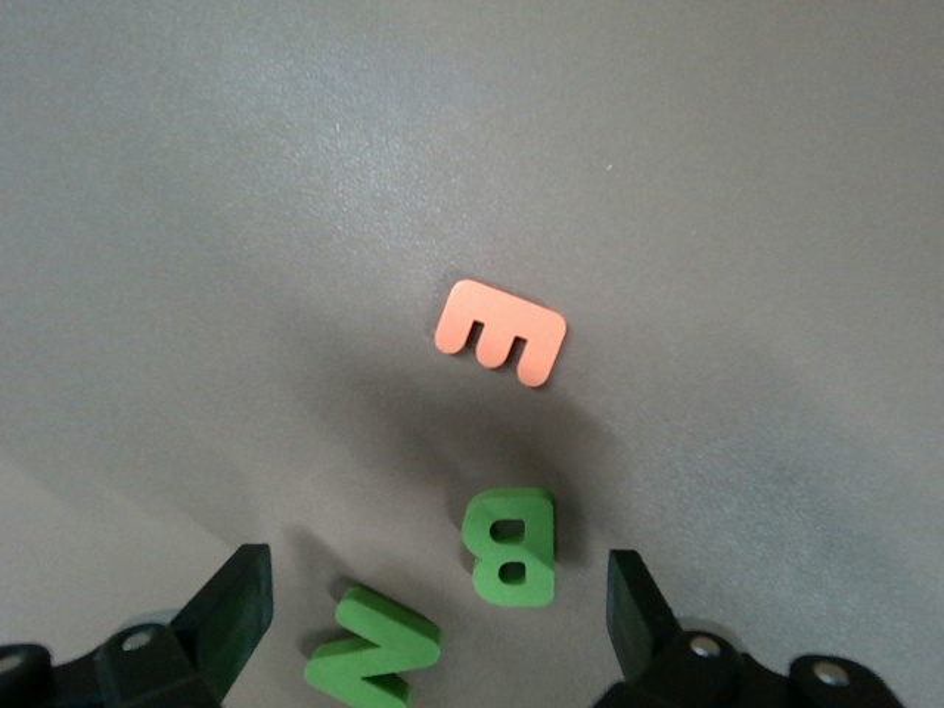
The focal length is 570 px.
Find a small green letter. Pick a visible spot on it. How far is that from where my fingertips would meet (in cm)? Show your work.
Where the fingertips would meet: at (440, 576), depth ≈ 16.4 cm
Small green letter: at (509, 522), depth ≈ 16.0 cm
Forward = object depth − fingertip depth = 16.0 − 16.4 = -0.4 cm
Right of the fingertips ≈ 2.0 cm
Down from the fingertips ≈ -1.7 cm
Straight-line distance = √(forward² + right² + down²) = √((-0.4)² + 2.0² + (-1.7)²) = 2.7 cm
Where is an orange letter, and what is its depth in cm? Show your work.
Location: (509, 317)
Edges: (444, 310), (557, 354)
Apparent span = √((557 − 444)² + (354 − 310)²) = 121 px
Real span ≈ 3.2 cm
Distance = focal length × real span ÷ apparent span = 570 × 3.2 ÷ 121 = 15.1 cm
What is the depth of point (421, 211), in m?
0.153
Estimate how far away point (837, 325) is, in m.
0.153
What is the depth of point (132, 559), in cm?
16.6
